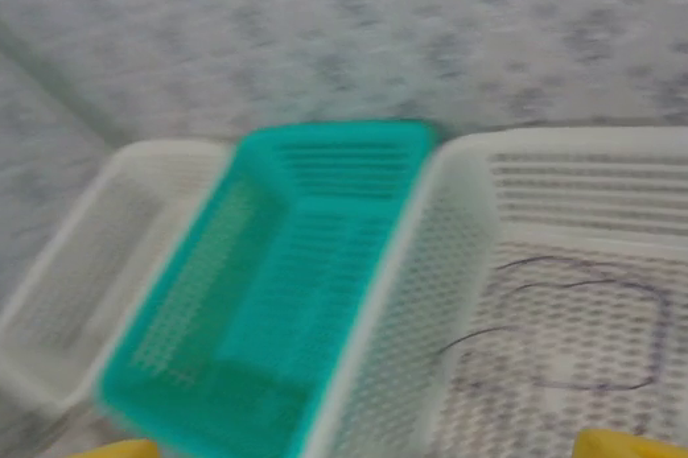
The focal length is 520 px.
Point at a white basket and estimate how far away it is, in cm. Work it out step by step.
Location: (48, 345)
Edges: (18, 396), (173, 140)
Span in pixels = √((173 − 18)² + (396 − 140)²) = 299 px
Physical span ≈ 36.1 cm
Distance = focal length × physical span / span in pixels = 520 × 36.1 / 299 = 62.8 cm
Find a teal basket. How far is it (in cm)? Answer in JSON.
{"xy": [221, 367], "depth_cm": 58.4}
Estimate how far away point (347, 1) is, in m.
0.42
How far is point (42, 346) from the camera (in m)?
0.69
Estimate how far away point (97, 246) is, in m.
0.74
